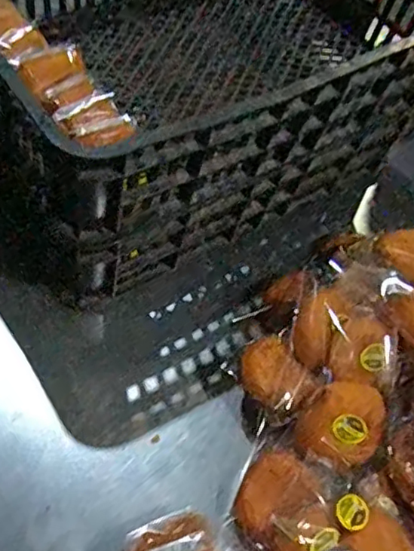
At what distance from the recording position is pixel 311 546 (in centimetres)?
57.4

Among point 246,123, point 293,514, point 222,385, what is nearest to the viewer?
point 293,514

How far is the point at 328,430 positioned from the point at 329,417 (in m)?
0.014

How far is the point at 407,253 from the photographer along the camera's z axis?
2.519ft

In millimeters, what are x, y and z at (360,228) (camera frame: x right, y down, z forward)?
(249, -76, 1011)

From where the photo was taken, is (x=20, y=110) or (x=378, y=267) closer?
(x=20, y=110)

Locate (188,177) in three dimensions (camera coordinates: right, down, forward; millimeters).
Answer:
(-22, -111, 683)

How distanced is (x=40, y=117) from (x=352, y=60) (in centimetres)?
36.2

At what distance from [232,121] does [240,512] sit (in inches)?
16.57

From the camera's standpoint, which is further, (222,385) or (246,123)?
(222,385)

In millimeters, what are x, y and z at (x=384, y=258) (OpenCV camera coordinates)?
(217, -19, 761)

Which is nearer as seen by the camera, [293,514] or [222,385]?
[293,514]

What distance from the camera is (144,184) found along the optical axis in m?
0.646

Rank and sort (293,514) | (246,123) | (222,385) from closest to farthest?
1. (293,514)
2. (246,123)
3. (222,385)

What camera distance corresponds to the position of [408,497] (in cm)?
61.9

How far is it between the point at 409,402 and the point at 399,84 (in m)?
0.428

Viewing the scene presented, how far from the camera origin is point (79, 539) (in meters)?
0.612

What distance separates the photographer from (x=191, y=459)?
67.5 centimetres

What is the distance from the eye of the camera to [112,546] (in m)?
0.611

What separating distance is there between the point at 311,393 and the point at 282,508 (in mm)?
129

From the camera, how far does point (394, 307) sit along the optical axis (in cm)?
71.7

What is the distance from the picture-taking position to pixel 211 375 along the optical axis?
74.4cm

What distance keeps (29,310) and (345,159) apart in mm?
503
